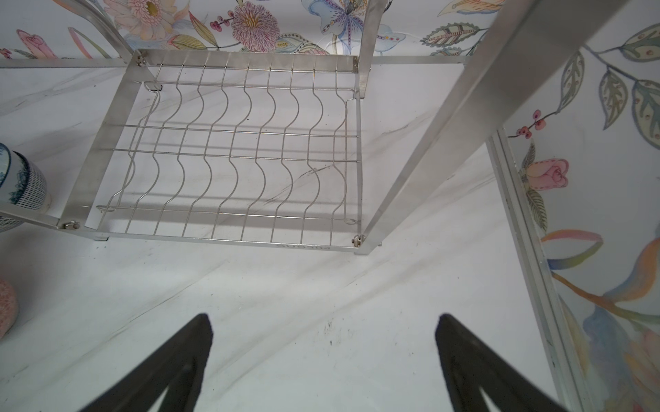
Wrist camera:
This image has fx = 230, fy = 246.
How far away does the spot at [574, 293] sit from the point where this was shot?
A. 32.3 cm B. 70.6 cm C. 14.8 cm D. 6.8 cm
A.
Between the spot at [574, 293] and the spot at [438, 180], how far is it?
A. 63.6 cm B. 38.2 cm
B.
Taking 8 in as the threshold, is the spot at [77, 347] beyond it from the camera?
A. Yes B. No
A.
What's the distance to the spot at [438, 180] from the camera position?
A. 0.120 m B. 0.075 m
A.
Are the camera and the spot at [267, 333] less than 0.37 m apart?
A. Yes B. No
A.
